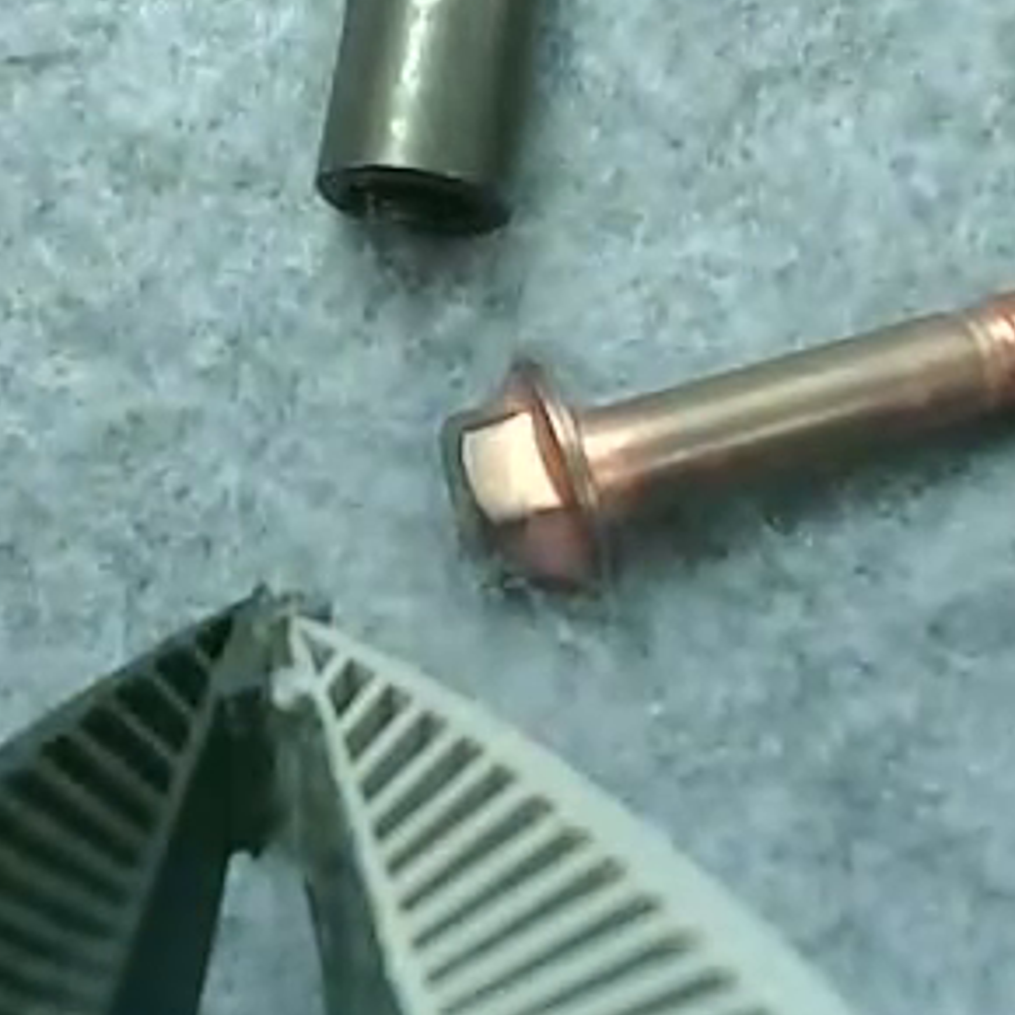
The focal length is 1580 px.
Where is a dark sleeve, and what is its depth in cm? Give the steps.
Pixel: (442, 12)
Edge pixels: (347, 2), (533, 33)
Size in the image = √((533 - 347)² + (33 - 2)²) = 189 px
Real size ≈ 1.7 cm
Depth = focal length × real size / size in the image = 1580 × 1.7 / 189 = 14.2 cm
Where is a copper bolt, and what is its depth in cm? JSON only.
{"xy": [859, 407], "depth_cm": 13.3}
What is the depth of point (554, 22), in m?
0.150
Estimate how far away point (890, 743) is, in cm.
13.6
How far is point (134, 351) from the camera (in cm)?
14.7
